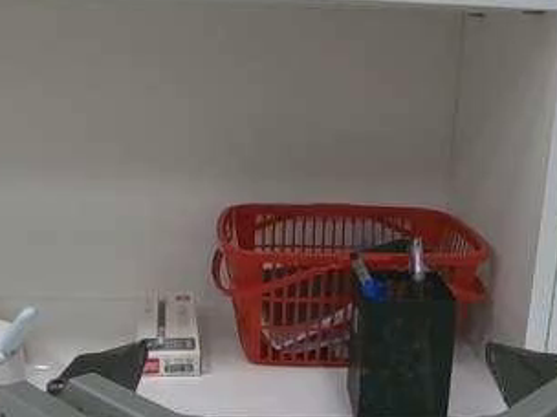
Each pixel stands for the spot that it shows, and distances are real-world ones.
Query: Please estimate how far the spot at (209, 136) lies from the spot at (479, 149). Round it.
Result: around 11 inches
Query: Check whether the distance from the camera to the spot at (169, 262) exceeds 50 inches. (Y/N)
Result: N
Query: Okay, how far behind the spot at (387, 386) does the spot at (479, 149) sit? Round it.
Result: around 6 inches
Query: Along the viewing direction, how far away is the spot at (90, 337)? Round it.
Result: around 28 inches
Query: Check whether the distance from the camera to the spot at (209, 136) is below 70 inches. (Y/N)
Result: Y
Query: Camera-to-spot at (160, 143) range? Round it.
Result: around 30 inches
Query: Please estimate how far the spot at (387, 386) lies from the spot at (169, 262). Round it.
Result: around 13 inches
